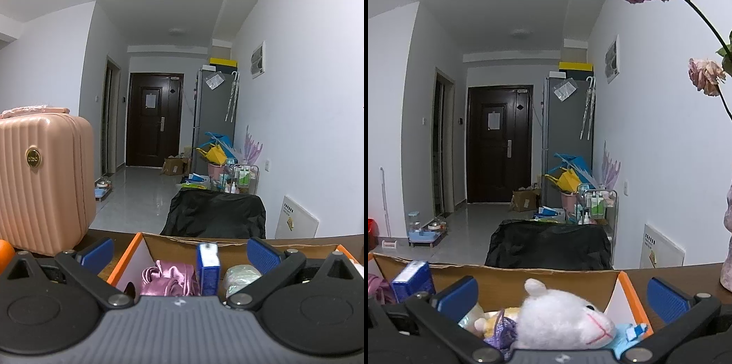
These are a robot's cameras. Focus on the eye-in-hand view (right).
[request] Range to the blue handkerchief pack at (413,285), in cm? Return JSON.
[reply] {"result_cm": 21.9}
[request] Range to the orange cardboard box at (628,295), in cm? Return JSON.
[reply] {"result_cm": 21.7}
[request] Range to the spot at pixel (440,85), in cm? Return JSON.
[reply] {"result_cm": 344.5}
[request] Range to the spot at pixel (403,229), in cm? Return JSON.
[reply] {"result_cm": 245.0}
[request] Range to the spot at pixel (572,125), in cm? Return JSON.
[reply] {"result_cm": 285.1}
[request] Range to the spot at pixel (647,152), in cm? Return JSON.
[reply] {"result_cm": 133.9}
